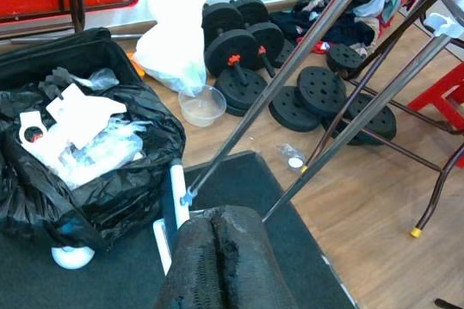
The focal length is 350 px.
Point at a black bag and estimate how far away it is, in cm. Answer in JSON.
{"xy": [24, 199], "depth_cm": 70.8}
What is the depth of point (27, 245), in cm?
85.2
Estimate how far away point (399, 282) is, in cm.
105.3
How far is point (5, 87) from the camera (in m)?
0.832
